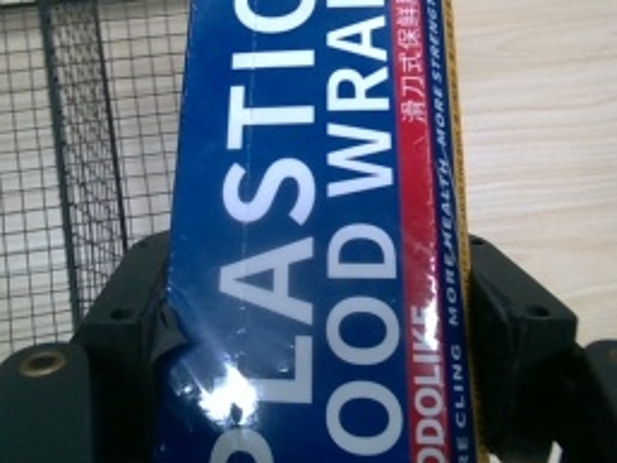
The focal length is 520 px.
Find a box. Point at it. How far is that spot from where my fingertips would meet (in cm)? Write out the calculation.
Where the fingertips would meet: pixel (301, 269), depth ≈ 11.4 cm
Box: pixel (318, 411), depth ≈ 7.5 cm
Forward = object depth - fingertip depth = 7.5 - 11.4 = -3.9 cm
Right of the fingertips ≈ -0.1 cm
Down from the fingertips ≈ 1.8 cm
Total distance = sqrt(forward^2 + right^2 + down^2) = sqrt((-3.9)^2 + (-0.1)^2 + 1.8^2) = 4.3 cm
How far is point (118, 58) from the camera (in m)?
0.369
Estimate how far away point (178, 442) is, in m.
0.076
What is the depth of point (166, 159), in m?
0.364
